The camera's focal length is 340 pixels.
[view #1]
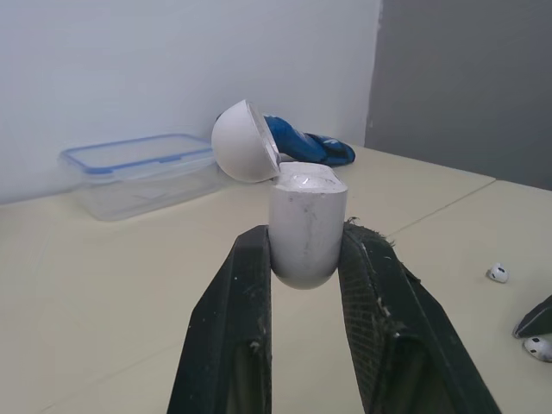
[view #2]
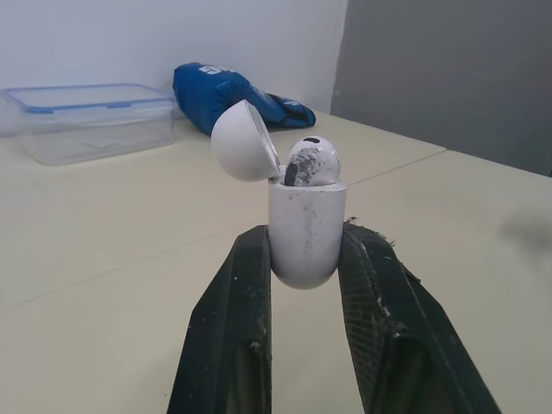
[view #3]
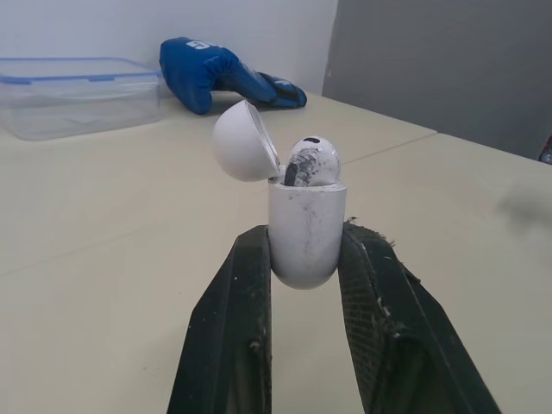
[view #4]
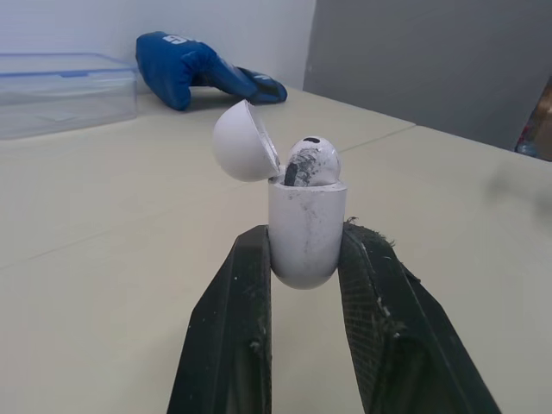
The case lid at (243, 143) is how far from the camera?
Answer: 80 mm
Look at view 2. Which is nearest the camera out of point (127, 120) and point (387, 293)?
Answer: point (387, 293)
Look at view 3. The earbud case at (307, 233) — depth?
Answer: 81 mm
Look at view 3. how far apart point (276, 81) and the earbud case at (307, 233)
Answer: 706 mm
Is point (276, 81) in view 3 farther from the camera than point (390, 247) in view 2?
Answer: yes
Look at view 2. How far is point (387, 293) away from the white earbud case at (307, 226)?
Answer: 24 mm
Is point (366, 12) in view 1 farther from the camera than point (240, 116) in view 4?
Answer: yes
